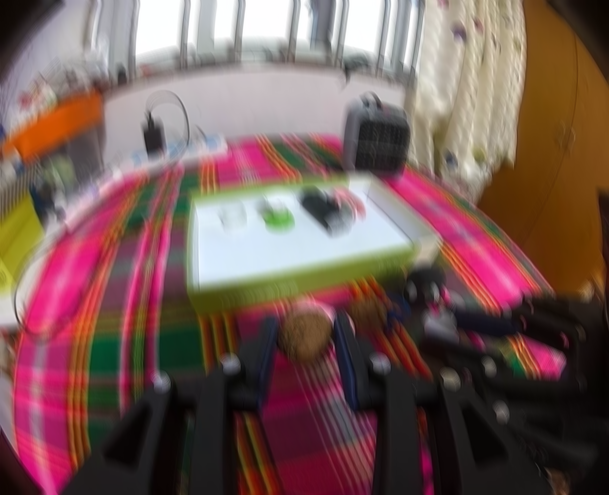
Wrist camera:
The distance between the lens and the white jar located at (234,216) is 239 millimetres.
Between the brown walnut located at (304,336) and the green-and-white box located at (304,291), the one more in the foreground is the brown walnut.
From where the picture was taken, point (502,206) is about 744 millimetres away.
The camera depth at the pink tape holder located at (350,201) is 289 millimetres.
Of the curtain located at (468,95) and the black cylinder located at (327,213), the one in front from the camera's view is the black cylinder.
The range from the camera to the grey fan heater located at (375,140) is 320 millimetres.
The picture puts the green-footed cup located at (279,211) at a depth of 246 millimetres.
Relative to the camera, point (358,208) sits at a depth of 286 millimetres.
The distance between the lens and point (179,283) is 190 millimetres.
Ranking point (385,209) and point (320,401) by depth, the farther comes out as point (385,209).
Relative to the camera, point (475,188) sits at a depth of 694 millimetres.
